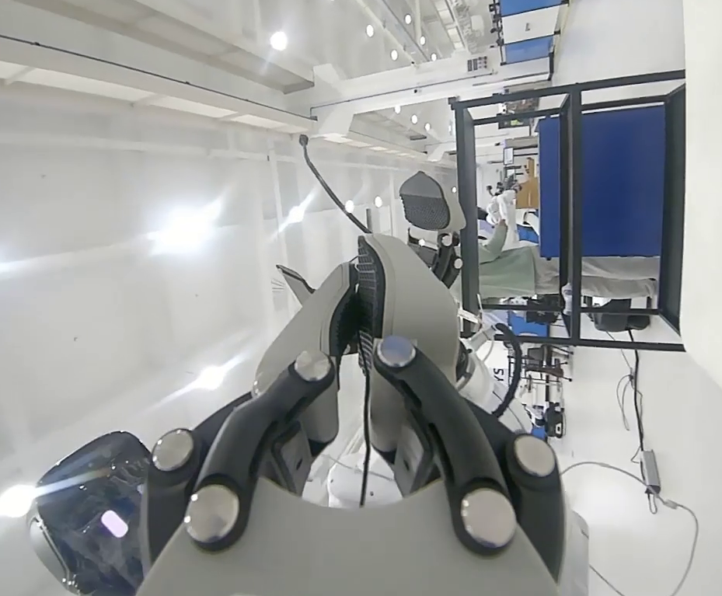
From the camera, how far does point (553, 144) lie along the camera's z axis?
5.366 ft

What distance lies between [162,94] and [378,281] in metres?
3.912

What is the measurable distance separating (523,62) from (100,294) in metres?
6.290

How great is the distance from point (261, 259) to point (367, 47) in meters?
4.068

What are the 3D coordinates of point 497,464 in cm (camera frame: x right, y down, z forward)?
(2.6, 3.0, 7.1)

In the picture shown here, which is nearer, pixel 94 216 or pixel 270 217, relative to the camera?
pixel 94 216

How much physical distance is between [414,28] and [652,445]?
6823 millimetres

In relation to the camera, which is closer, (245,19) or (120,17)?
(120,17)

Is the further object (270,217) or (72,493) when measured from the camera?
(270,217)

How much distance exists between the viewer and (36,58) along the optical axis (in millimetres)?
2305

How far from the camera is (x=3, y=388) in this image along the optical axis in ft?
8.655

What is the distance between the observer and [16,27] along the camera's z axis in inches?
89.16

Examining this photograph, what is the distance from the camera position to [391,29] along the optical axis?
19.306 feet

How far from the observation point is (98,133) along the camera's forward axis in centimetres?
295.2

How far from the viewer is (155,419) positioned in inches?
142.36

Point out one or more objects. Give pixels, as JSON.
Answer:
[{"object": "zip tie", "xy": [328, 183]}]

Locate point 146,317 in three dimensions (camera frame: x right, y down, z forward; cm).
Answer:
(-205.1, 19.1, 348.9)

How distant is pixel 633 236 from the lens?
5.146 feet
